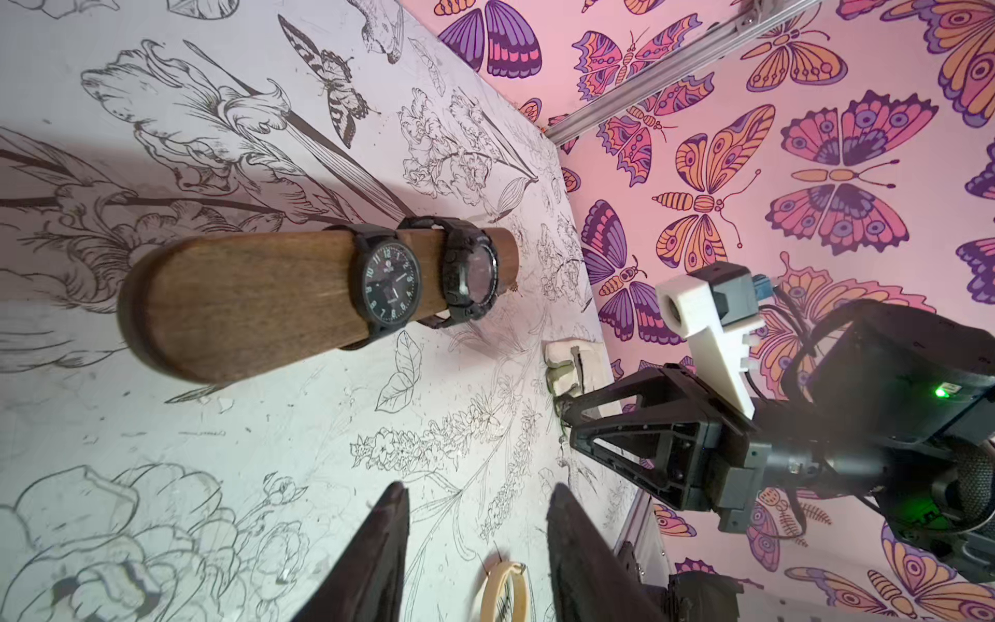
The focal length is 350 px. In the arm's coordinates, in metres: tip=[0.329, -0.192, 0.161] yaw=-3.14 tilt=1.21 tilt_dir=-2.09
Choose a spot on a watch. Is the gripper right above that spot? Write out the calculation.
Watch: pixel (471, 253)
Spot straight below the gripper: (244, 501)
Error right in the picture ≈ 0.050 m
Error up in the picture ≈ 0.124 m
Picture right, in the arm's axes = (cos(yaw), sin(yaw)) = (cos(-3.14), sin(-3.14)) = (-1.000, -0.002)
Picture up, in the arm's axes = (-sin(yaw), cos(yaw)) = (0.002, -1.000)
Move = error right × picture right + error up × picture up = 0.050 × (-1.000, -0.002) + 0.124 × (0.002, -1.000) = (-0.050, -0.124) m
New position = tip + move = (0.329, -0.192) + (-0.050, -0.124) = (0.279, -0.316) m
Distance to move = √((-0.050)² + (-0.124)²) = 0.134 m
Lined up (within 0.02 m)? 0.134 ≥ 0.02, so no
